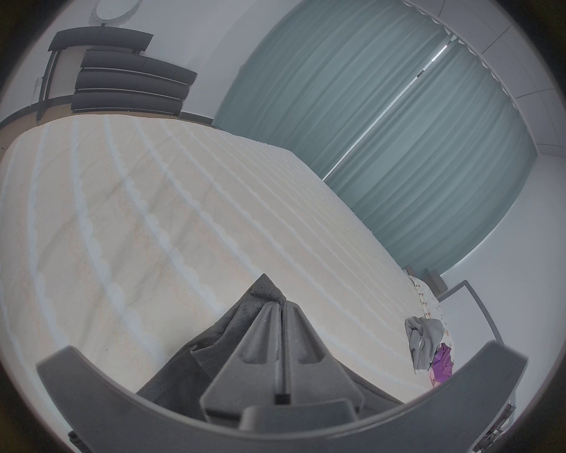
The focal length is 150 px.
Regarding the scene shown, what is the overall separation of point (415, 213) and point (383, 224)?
0.345 m

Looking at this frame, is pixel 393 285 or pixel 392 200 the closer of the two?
pixel 393 285

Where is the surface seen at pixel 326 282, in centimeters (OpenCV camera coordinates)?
(9.3, 11.7, 30.0)

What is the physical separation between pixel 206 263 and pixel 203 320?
0.224ft

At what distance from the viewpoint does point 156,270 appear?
0.427ft

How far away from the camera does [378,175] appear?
122.0 centimetres

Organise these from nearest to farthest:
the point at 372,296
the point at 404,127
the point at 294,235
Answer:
the point at 294,235
the point at 372,296
the point at 404,127

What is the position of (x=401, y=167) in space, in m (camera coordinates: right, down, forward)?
(1.075, -0.527, 1.102)

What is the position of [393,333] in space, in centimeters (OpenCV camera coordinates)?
(32.8, 31.6, 33.0)

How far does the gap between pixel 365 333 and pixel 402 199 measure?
1416 millimetres

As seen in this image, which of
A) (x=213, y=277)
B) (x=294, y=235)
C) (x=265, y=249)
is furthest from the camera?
(x=294, y=235)

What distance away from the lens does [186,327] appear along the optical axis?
0.117 meters

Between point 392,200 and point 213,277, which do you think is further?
point 392,200

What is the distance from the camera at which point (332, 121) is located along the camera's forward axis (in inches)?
48.34

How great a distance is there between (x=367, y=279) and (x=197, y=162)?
0.580 m

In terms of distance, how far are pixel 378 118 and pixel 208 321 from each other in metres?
1.666

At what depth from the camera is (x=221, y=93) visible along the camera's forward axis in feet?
4.666

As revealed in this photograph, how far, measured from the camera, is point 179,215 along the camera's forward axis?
0.190m

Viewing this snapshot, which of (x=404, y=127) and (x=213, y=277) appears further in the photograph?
(x=404, y=127)

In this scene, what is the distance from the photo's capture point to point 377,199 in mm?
1297

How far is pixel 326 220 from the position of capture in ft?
1.799

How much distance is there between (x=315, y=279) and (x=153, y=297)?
10.21 inches

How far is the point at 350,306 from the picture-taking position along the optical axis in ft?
0.973
